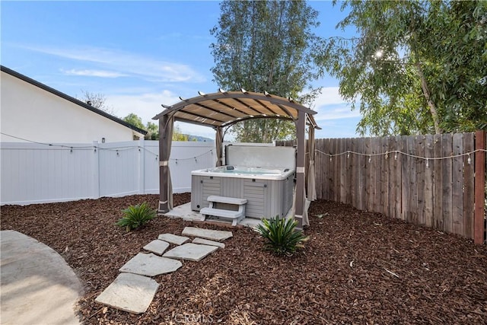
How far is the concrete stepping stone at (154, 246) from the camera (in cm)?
337.1
